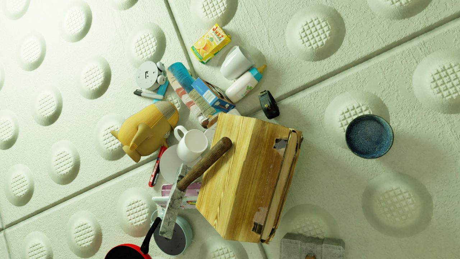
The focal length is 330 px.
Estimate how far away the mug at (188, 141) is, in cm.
99.8
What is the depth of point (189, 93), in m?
0.989
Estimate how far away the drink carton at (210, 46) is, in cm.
103.6
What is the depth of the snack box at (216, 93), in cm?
96.2
